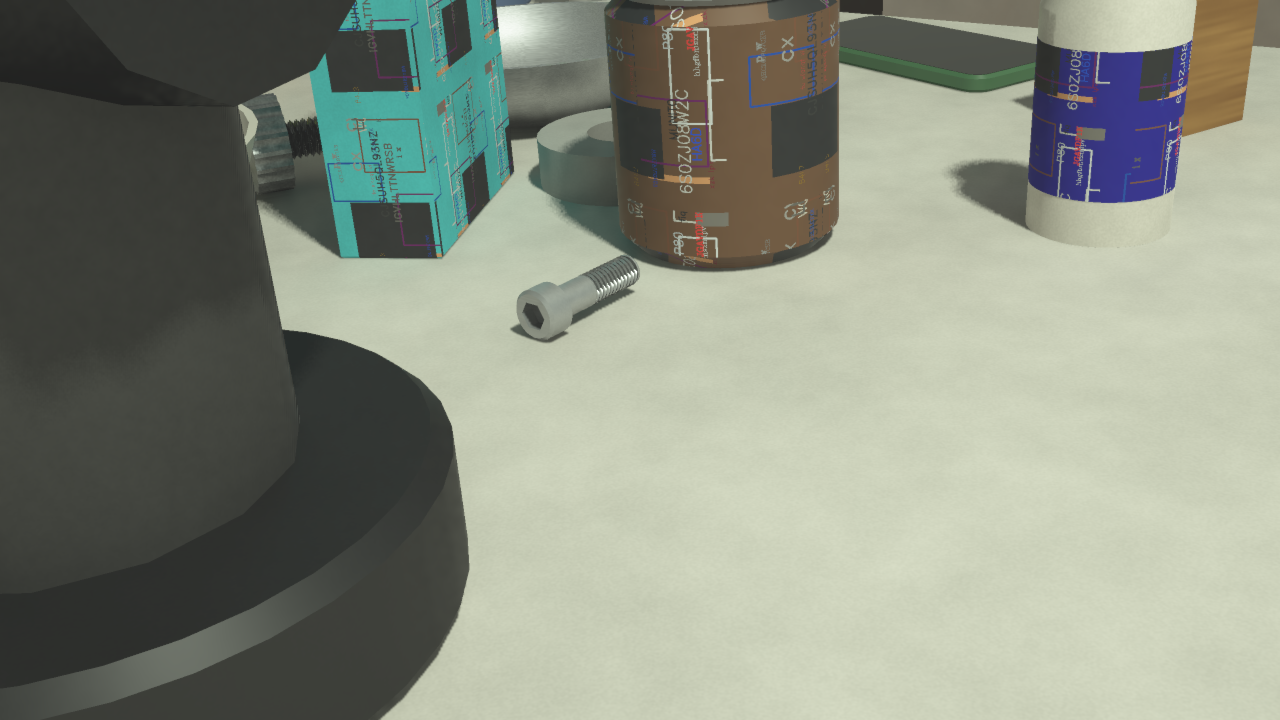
**Please determine how far apart the phone at [936, 54] and the bolt at [568, 299] are.**
332 mm

**Give me the range from the camera to the bolt at [568, 299].**
379 mm

**which is deeper pixel [577, 294] or the phone at [936, 54]**
The phone at [936, 54]

**Pixel [810, 115] closer than 230 mm to the lens? (yes/no)**
No

**Estimate depth: pixel [19, 231].**
197 mm

